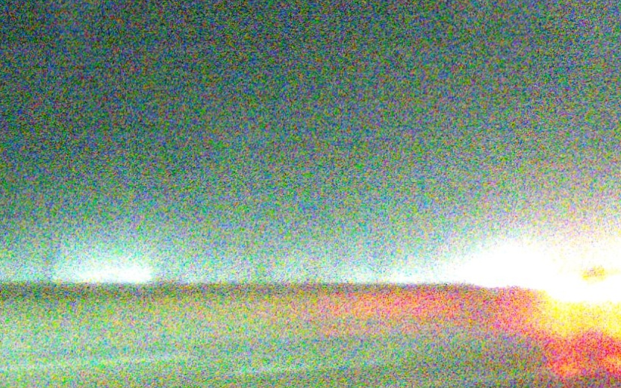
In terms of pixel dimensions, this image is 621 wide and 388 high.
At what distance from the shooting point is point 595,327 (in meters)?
66.0

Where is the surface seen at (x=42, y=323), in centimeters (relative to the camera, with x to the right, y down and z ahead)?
(-490, 236, 4672)

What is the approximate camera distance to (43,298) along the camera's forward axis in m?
46.9

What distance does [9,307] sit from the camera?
4576 centimetres

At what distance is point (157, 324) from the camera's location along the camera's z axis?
168 ft

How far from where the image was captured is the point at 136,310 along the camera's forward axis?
1962 inches

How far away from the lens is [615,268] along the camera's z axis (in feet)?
217

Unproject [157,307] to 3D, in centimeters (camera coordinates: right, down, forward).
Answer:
(-307, 226, 5121)

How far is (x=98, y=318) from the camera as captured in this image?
48394 mm

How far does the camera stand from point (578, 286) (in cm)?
6646

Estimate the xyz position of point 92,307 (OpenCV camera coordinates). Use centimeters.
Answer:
(-414, 213, 4835)

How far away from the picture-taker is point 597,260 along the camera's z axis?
66.3 meters
